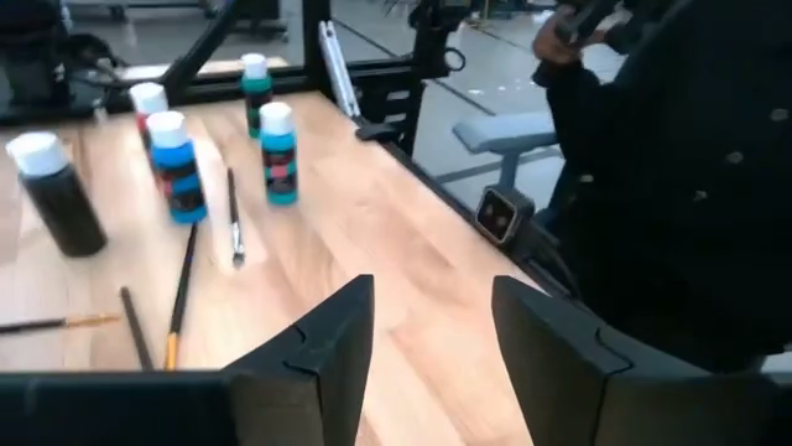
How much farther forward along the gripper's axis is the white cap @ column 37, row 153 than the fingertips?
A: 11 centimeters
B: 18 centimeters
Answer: B
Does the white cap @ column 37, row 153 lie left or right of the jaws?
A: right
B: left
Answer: B
